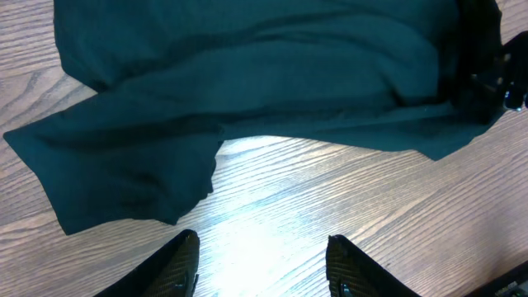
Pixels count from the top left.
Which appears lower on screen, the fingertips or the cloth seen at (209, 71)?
The fingertips are lower in the photo.
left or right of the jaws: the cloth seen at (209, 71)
My answer: left.
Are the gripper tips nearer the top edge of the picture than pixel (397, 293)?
Yes.
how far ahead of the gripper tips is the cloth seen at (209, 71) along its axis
The cloth seen at (209, 71) is 20.3 cm ahead.
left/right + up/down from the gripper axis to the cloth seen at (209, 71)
It's 5.4 cm to the left and 2.4 cm up.
